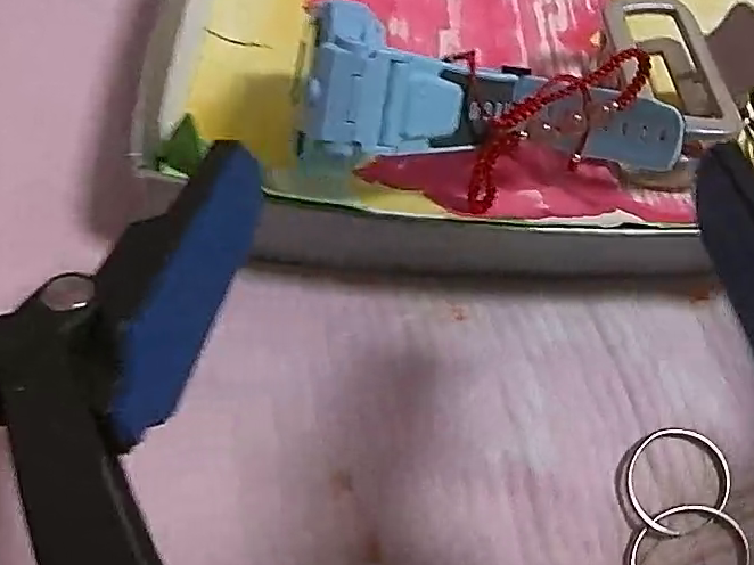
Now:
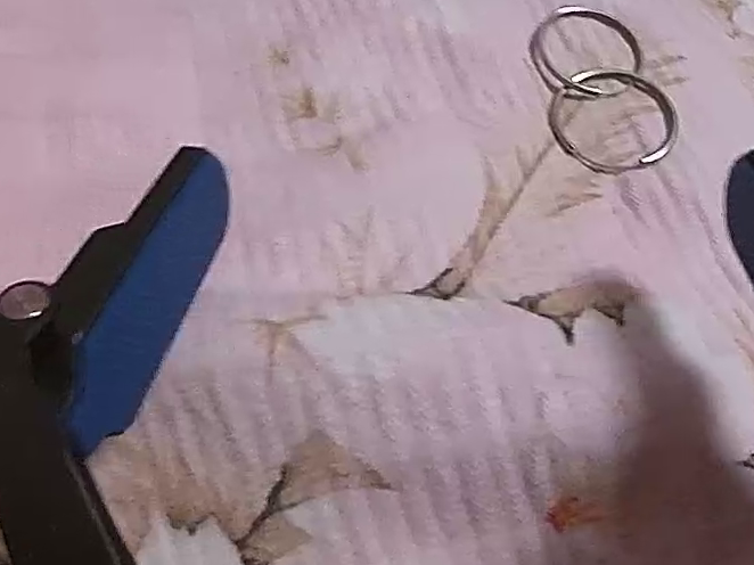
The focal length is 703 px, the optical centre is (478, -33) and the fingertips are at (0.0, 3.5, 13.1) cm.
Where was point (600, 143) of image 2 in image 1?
out of view
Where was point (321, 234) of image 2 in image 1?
out of view
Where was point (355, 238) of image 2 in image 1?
out of view
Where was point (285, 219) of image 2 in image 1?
out of view
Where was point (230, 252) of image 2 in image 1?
out of view
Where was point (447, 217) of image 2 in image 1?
out of view
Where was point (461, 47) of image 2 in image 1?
[545, 482]
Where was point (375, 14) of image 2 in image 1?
[453, 438]
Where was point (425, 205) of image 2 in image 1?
out of view
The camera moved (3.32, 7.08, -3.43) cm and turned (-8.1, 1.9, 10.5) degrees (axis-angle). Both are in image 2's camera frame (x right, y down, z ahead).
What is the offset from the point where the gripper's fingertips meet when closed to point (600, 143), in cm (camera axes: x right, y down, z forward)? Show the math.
Same point in image 1: out of view, so can't triangulate
Depth by eye ~ 15.8 cm
Right of the camera ~ 2.9 cm
Down from the camera ~ 4.1 cm
Offset = (right, down, depth) - fingertips = (2.9, 4.1, 15.8) - (0.0, 3.5, 13.1) = (2.9, 0.6, 2.7) cm
Would closing now pinch that exact spot? no
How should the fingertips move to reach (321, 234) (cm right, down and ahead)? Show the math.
Same point in image 1: out of view, so can't triangulate
Depth by eye ~ 12.4 cm
Right of the camera ~ -3.0 cm
Down from the camera ~ 5.0 cm
Offset = (right, down, depth) - fingertips = (-3.0, 5.0, 12.4) - (0.0, 3.5, 13.1) = (-3.0, 1.5, -0.7) cm
Would closing now pinch that exact spot? maybe
